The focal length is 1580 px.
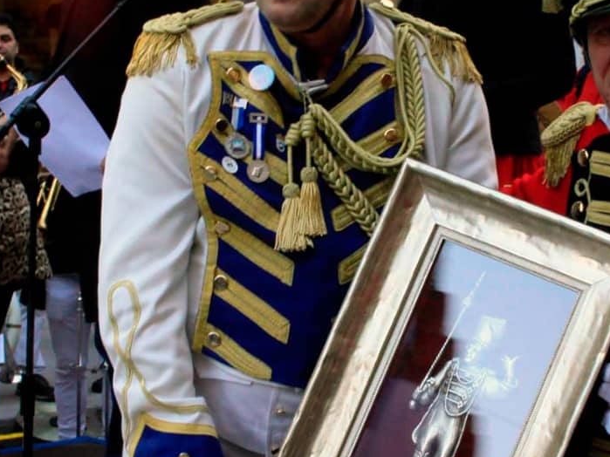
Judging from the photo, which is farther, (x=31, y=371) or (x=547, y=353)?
(x=31, y=371)

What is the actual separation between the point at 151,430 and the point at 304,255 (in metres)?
0.39

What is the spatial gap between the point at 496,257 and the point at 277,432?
531 millimetres

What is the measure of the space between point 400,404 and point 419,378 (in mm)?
49

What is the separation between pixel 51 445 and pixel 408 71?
3696 mm

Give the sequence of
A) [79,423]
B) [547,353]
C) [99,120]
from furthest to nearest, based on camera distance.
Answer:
1. [79,423]
2. [99,120]
3. [547,353]

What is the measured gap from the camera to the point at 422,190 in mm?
2556

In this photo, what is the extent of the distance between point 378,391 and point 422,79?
26.3 inches

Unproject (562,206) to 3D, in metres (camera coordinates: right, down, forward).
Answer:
(0.47, -0.04, 2.85)

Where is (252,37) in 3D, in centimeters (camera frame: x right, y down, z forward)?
(-9, -34, 281)

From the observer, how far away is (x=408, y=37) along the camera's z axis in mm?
2903

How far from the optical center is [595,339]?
2.30m

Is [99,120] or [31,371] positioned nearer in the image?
[31,371]

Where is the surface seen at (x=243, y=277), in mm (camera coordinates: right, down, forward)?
(-104, 83, 2709)

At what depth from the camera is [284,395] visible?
2.71 meters

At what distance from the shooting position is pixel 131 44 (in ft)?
15.3

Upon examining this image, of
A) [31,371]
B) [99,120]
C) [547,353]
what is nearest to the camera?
[547,353]

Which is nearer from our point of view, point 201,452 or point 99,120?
point 201,452

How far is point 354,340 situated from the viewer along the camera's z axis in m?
2.53

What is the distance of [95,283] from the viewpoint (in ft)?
17.2

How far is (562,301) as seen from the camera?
7.77 ft

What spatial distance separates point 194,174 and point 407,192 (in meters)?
0.39

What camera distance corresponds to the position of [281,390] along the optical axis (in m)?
2.71
